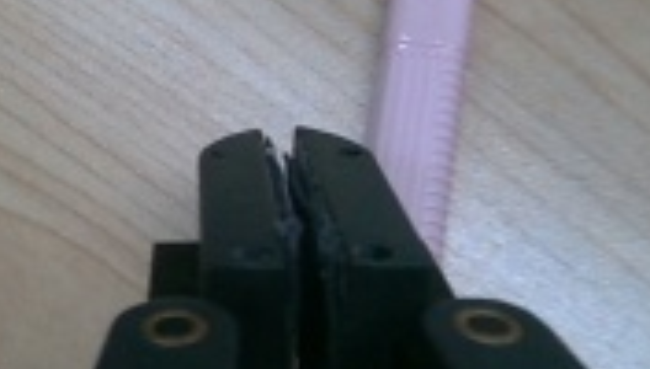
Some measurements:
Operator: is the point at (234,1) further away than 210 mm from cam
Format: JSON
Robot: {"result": false}
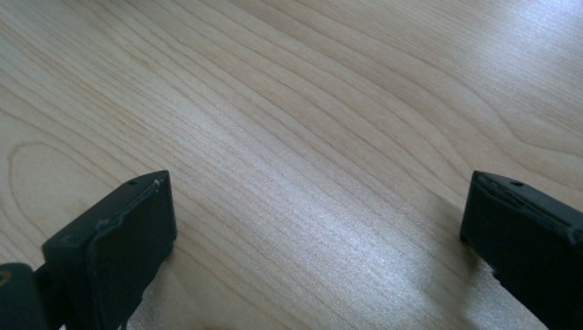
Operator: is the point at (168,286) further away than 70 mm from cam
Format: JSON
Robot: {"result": true}
